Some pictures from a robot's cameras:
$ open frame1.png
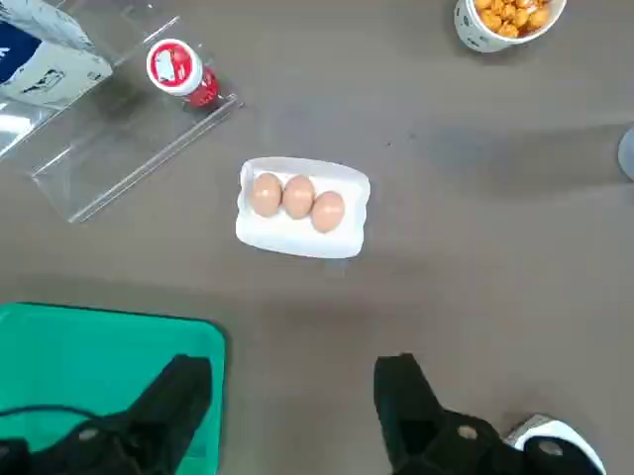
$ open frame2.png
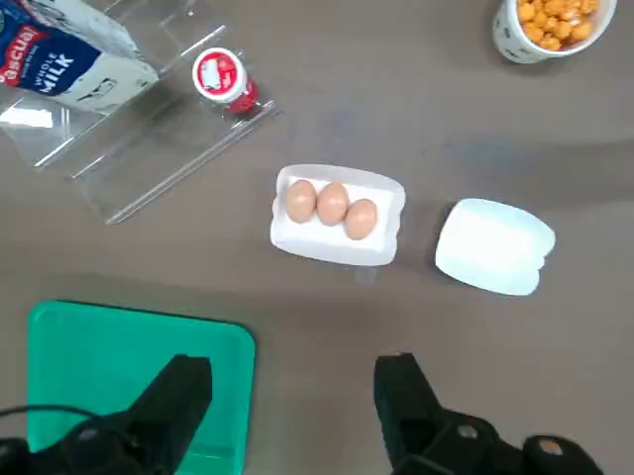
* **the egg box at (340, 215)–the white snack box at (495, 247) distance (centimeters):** 22.0
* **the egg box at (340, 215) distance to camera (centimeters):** 51.6
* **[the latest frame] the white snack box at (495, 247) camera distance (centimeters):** 52.9
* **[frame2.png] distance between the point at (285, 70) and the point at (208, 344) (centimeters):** 40.9
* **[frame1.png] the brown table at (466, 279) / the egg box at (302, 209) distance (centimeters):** 25.9
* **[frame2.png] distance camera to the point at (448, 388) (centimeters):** 58.3
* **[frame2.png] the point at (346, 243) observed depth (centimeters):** 53.7
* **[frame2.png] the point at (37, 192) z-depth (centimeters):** 54.7
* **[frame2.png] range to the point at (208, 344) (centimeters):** 57.5
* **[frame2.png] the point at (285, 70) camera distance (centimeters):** 51.4
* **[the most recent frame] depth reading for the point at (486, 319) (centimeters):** 56.5
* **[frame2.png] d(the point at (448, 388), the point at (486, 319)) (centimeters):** 12.3
